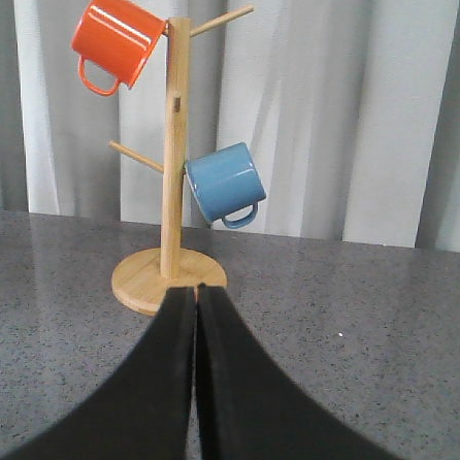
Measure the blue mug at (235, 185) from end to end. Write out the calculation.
Actual size ≈ 6.8 cm
Edges: (196, 200), (259, 177)
Size in the image = √((259 - 196)² + (200 - 177)²) = 67 px
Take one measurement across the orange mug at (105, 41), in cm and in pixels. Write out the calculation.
Actual size ≈ 7.0 cm
Edges: (78, 25), (145, 65)
Size in the image = √((145 - 78)² + (65 - 25)²) = 78 px
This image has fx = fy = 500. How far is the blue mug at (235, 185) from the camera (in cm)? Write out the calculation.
Depth = focal length · actual size / size in the image = 500 · 6.8 / 67 = 50.7 cm
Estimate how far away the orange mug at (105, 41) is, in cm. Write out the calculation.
Depth = focal length · actual size / size in the image = 500 · 7.0 / 78 = 44.9 cm
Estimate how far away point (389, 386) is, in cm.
45.0
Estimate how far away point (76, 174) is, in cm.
74.1
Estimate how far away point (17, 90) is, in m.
0.704
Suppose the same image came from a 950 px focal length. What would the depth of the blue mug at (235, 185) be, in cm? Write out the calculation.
Depth = focal length · actual size / size in the image = 950 · 6.8 / 67 = 96.4 cm
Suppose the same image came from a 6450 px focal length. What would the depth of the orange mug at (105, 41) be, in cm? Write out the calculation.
Depth = focal length · actual size / size in the image = 6450 · 7.0 / 78 = 578.8 cm
